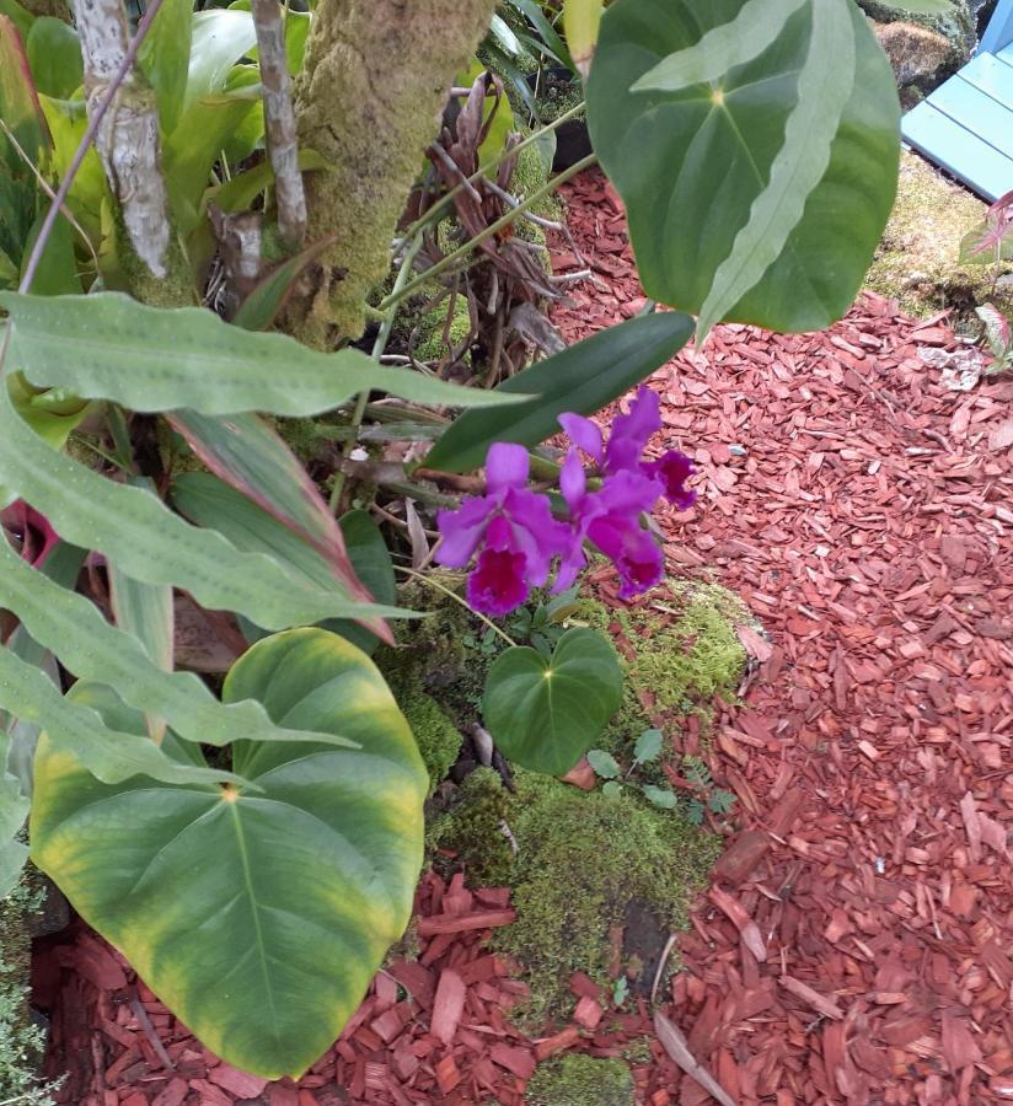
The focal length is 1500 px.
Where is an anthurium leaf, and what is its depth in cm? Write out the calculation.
Position in the image: (256, 862)
Edges: (160, 994), (381, 677)
Size in the image = √((381 - 160)² + (994 - 677)²) = 386 px
True size ≈ 26.8 cm
Depth = focal length · true size / size in the image = 1500 · 26.8 / 386 = 104.1 cm
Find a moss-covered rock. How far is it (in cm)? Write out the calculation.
Position in the image: (593, 886)
Edges: (519, 1021), (639, 800)
Size in the image = √((639 - 519)² + (1021 - 800)²) = 251 px
True size ≈ 23.0 cm
Depth = focal length · true size / size in the image = 1500 · 23.0 / 251 = 137.5 cm
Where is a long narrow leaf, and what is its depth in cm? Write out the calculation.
Position in the image: (566, 388)
Edges: (428, 465), (691, 320)
Size in the image = √((691 - 428)² + (465 - 320)²) = 300 px
True size ≈ 22.2 cm
Depth = focal length · true size / size in the image = 1500 · 22.2 / 300 = 111.0 cm
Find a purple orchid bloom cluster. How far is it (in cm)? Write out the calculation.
Position in the image: (589, 515)
Edges: (449, 567), (682, 454)
Size in the image = √((682 - 449)² + (567 - 454)²) = 259 px
True size ≈ 18.4 cm
Depth = focal length · true size / size in the image = 1500 · 18.4 / 259 = 106.6 cm
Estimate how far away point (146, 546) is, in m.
0.788
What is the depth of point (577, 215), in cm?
215.6
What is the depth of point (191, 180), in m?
1.080
